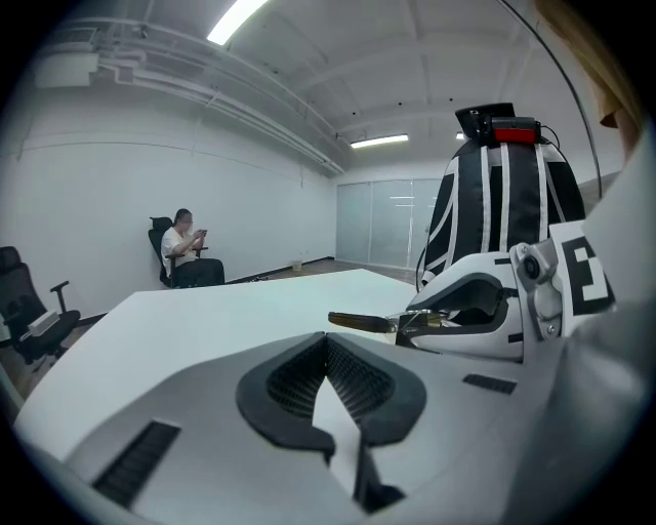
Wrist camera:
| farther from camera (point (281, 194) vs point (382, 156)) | Point (382, 156) |
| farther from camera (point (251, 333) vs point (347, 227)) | Point (347, 227) |
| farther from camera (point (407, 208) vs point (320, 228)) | Point (320, 228) |
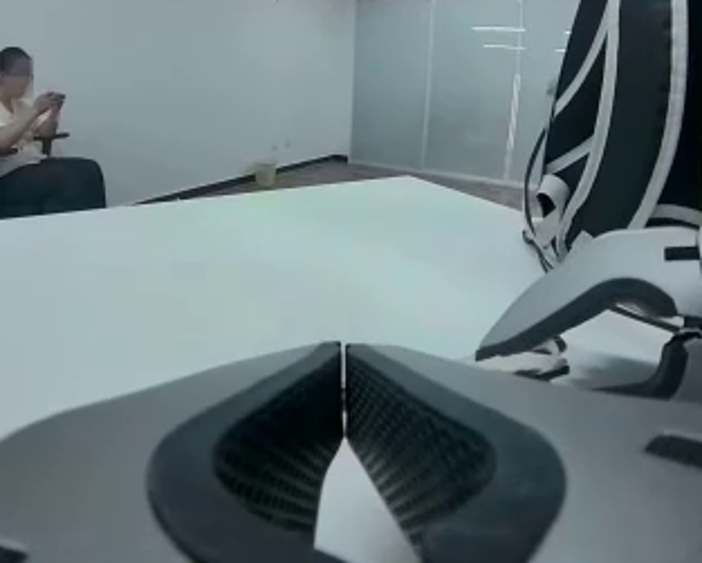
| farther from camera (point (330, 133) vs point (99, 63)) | Point (330, 133) |
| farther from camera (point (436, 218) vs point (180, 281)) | Point (436, 218) |
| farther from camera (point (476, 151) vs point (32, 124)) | Point (476, 151) |
